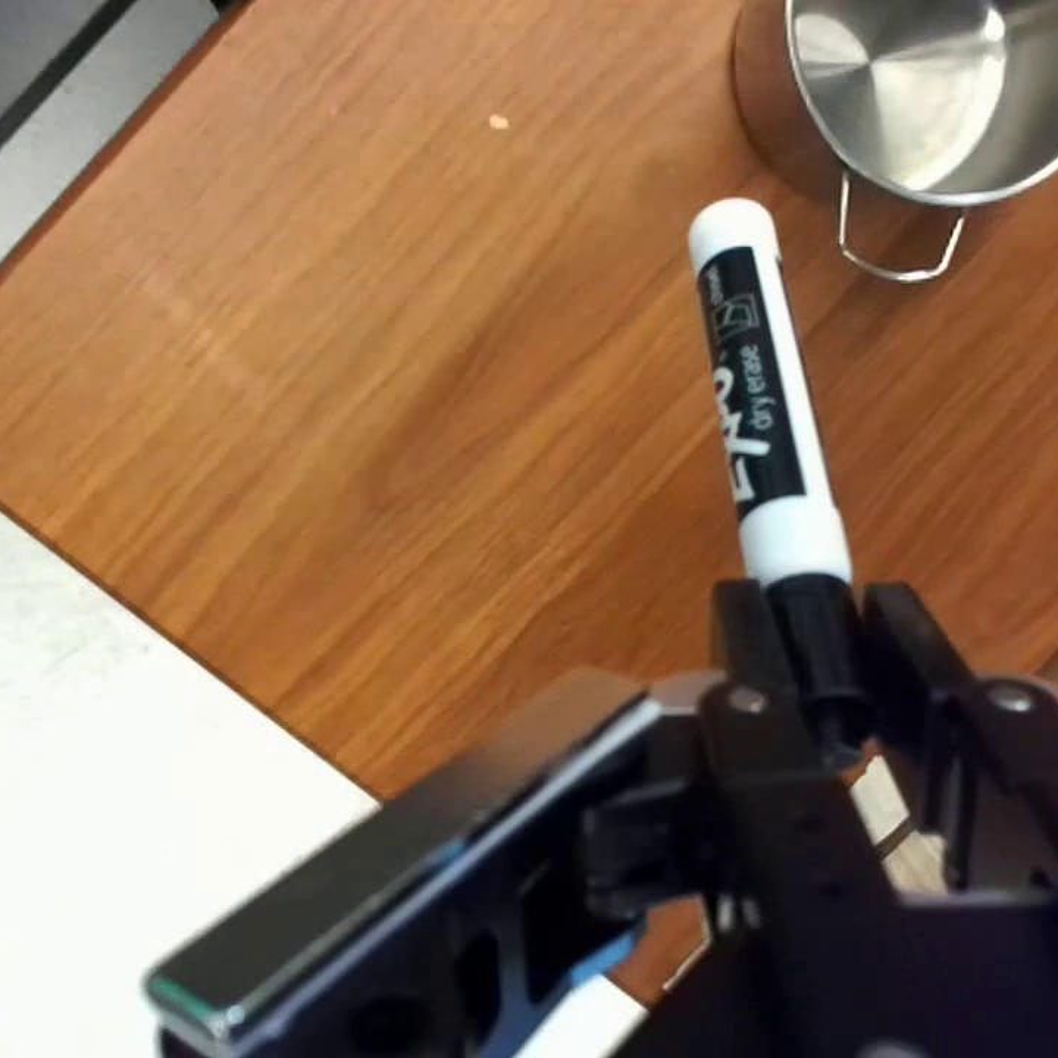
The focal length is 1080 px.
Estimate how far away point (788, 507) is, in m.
0.175
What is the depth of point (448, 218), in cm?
32.3
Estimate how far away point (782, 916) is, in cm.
8.4
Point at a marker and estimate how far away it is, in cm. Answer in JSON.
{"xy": [782, 504], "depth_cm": 17.6}
